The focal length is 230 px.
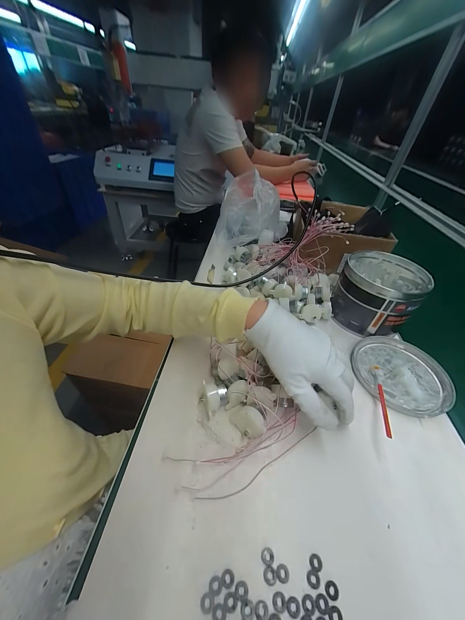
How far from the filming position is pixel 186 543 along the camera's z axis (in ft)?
0.656

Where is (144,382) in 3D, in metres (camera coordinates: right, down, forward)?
(-0.214, 0.176, 0.564)

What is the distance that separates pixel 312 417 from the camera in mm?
249

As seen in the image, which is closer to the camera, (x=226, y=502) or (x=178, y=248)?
(x=226, y=502)

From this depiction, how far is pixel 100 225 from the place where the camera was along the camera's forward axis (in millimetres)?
1970

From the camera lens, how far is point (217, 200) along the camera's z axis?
123.1 centimetres

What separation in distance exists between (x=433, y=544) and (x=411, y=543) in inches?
0.78

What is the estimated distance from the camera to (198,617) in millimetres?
172

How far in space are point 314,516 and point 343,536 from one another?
0.027m

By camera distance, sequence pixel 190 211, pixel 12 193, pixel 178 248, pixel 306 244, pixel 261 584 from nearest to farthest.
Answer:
1. pixel 261 584
2. pixel 306 244
3. pixel 190 211
4. pixel 178 248
5. pixel 12 193

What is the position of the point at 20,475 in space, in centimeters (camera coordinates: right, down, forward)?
(-15.9, 12.4, 17.4)

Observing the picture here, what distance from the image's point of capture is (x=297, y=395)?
0.243m

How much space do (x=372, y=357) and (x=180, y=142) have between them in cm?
112.6

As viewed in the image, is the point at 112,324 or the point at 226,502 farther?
the point at 112,324

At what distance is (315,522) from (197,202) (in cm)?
124.3

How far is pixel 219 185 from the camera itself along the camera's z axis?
1204 mm

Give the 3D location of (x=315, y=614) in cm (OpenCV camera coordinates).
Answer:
(6.3, 23.2, 17.7)

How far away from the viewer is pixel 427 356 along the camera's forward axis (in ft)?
1.195

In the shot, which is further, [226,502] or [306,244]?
[306,244]

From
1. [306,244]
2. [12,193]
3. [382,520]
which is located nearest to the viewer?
[382,520]

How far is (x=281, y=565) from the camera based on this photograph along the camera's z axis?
0.637 ft

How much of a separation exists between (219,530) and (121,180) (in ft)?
5.702

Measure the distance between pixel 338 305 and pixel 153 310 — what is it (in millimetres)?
314
